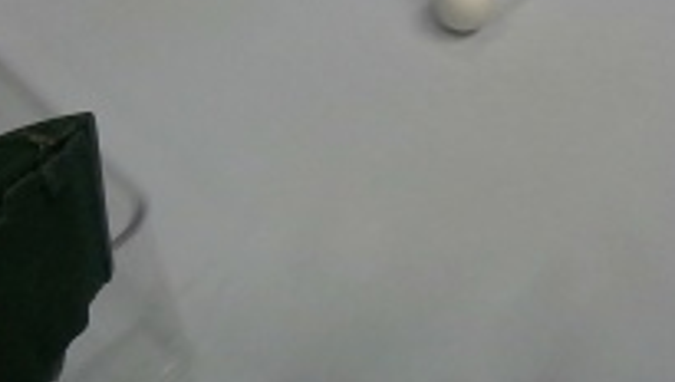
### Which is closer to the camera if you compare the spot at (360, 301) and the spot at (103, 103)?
the spot at (360, 301)

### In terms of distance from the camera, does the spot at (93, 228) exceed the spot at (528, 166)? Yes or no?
no

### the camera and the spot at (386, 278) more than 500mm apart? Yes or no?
no

